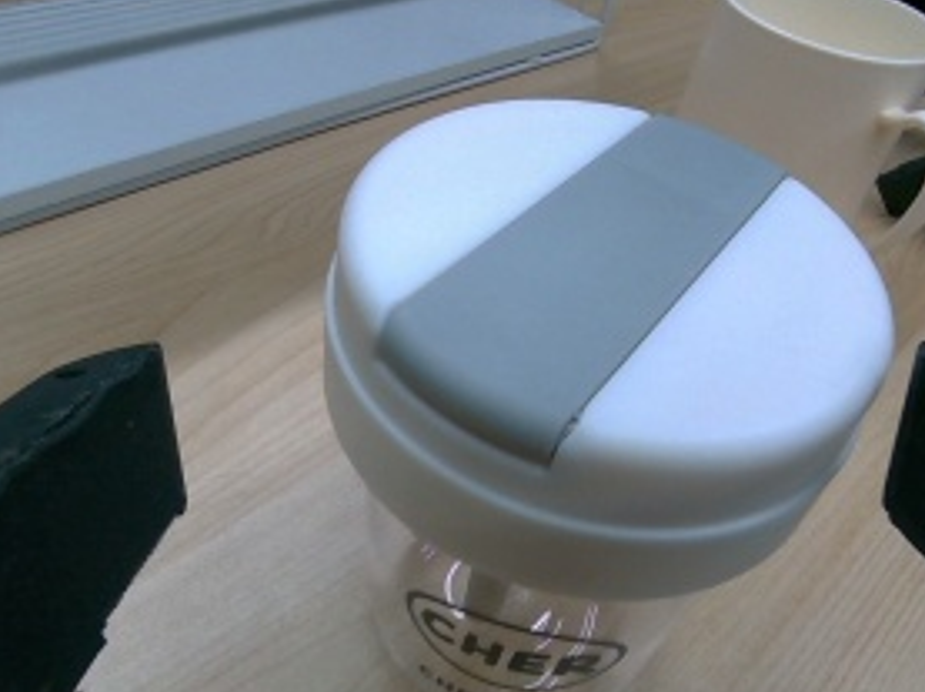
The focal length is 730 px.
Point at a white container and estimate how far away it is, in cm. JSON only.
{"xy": [609, 315], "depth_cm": 9.5}
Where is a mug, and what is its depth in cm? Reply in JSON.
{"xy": [819, 58], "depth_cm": 23.7}
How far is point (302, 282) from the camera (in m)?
0.261
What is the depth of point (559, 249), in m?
0.103
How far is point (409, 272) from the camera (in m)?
0.096
